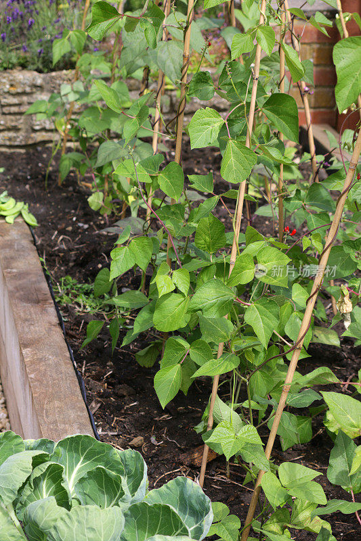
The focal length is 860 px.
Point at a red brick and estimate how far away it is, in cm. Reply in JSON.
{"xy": [313, 33], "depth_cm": 333.0}
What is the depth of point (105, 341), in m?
2.398
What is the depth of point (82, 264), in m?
2.684
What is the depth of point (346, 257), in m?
2.096
